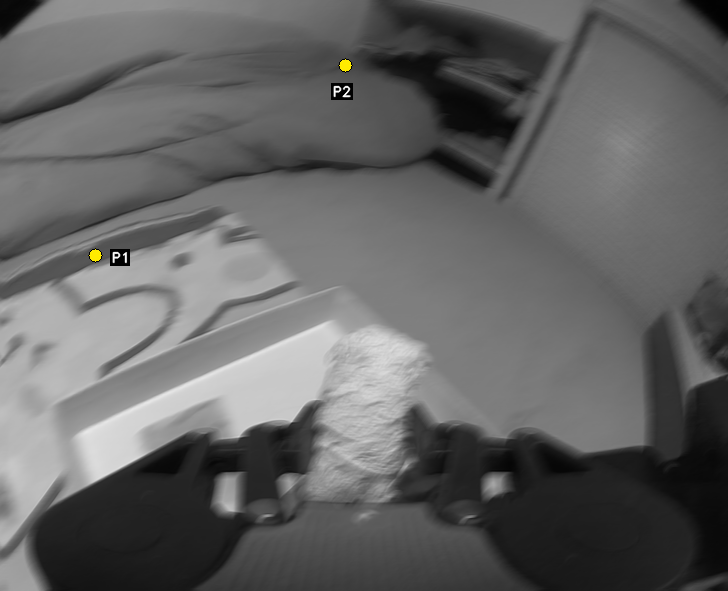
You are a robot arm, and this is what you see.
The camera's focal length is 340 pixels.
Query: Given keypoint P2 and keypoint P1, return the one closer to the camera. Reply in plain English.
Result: Closer: keypoint P1
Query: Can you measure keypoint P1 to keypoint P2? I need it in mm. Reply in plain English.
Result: About 1037 mm, straight-line.
